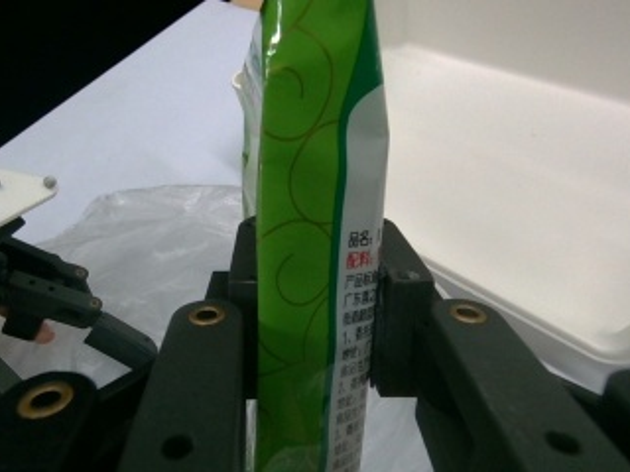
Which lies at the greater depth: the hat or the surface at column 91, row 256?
not in the image
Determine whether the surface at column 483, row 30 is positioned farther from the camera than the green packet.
yes
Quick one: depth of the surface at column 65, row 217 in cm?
~34.7 cm
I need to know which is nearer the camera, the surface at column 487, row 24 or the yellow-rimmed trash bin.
yellow-rimmed trash bin not visible
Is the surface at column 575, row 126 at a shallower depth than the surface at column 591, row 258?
no
